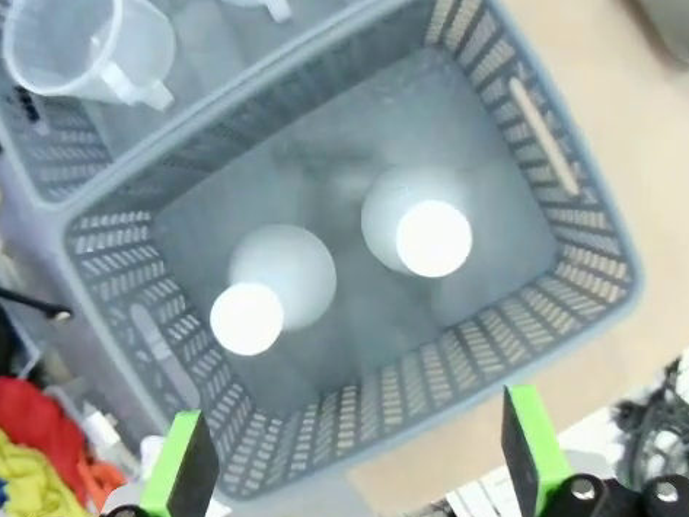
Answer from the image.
Give me the difference in range between pixel <48, 274> and pixel <223, 223>, the first being farther. I need it in centimeters. 97.3
Based on this photo, what's the distance between pixel <223, 223> and pixel <475, 488>? I need it in centimeters. 43.7
Depth reading at pixel <475, 488>? I need it in centimeters. 58.8
Could you work out the distance between pixel <48, 274> and pixel <155, 233>? I need it in centimeters. 120.4
Give the depth of pixel <155, 233> relative to the camera. I need it in centimeters. 41.8
